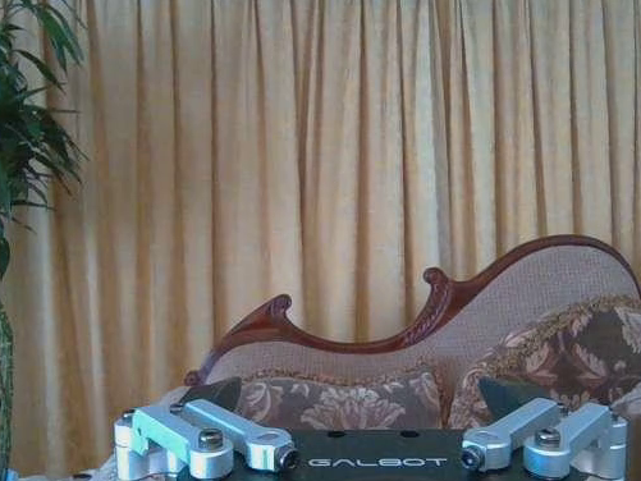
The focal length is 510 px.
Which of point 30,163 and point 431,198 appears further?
point 431,198

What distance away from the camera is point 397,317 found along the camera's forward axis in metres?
2.33

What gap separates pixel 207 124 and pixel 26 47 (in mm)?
809

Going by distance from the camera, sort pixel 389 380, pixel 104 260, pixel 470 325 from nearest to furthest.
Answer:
1. pixel 389 380
2. pixel 470 325
3. pixel 104 260

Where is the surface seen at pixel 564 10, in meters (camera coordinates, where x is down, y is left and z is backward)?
(-1.124, -1.197, -2.487)

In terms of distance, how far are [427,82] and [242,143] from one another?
908 millimetres

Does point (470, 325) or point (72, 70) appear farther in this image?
point (72, 70)

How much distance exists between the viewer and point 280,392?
150.3 centimetres

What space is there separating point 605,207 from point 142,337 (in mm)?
2301

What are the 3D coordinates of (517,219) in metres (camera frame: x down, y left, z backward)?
(-0.103, -0.965, -2.451)

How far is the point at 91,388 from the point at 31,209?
82.3 cm

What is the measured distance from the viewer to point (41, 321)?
2.23 m

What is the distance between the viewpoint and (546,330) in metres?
1.59

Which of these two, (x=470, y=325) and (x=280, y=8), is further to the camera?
(x=280, y=8)

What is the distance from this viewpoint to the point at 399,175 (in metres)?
2.36

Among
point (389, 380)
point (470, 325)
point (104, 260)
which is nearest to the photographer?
point (389, 380)

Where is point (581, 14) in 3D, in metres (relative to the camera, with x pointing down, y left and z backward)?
(-1.107, -1.281, -2.489)

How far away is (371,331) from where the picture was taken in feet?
7.71

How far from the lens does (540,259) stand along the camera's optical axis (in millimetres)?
1845

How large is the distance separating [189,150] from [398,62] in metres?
1.05

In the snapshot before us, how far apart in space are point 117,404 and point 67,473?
16.19 inches

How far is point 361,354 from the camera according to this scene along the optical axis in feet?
5.84

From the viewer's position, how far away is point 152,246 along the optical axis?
2297mm
